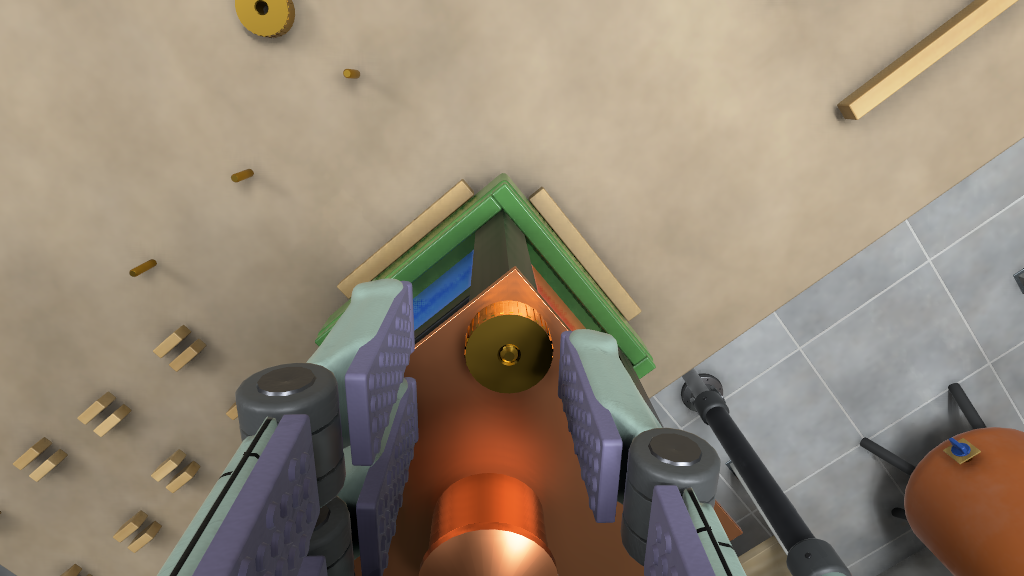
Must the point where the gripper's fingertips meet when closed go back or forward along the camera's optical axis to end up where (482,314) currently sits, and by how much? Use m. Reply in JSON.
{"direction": "forward", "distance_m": 0.038}

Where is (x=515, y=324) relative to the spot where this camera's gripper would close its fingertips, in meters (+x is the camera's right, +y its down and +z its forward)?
(0.006, -0.015, 0.032)

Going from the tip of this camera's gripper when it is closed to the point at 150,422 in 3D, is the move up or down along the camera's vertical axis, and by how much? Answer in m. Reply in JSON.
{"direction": "down", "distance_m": 0.060}

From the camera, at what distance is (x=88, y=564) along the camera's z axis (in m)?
0.399

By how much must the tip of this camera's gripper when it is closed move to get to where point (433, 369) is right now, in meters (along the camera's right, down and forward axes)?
(-0.019, 0.000, 0.048)

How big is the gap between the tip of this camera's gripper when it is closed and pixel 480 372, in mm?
37

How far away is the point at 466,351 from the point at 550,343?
0.079ft

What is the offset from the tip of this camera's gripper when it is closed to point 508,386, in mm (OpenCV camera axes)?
(4, 4, 39)

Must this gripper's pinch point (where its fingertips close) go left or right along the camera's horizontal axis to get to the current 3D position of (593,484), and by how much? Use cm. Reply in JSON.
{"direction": "right", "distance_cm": 2.0}

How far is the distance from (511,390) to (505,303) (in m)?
0.026

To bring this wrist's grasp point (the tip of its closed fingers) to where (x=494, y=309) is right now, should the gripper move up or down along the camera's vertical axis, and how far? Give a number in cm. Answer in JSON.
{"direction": "up", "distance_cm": 1.9}

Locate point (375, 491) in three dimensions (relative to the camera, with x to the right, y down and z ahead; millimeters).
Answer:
(-25, 37, 106)

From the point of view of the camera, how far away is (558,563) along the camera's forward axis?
0.675 ft

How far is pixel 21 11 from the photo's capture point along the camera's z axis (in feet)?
0.937

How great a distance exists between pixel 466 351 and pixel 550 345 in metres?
0.024

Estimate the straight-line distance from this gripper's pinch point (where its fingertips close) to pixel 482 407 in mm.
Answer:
55

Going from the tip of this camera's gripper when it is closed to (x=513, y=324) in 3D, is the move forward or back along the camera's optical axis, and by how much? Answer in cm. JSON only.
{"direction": "forward", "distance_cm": 3.2}

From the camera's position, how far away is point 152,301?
1.108 feet

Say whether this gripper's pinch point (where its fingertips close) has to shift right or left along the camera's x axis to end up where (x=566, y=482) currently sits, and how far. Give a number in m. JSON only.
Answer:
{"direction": "right", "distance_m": 0.024}

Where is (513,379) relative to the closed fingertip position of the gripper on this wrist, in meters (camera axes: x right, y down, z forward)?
(0.006, 0.002, 0.038)
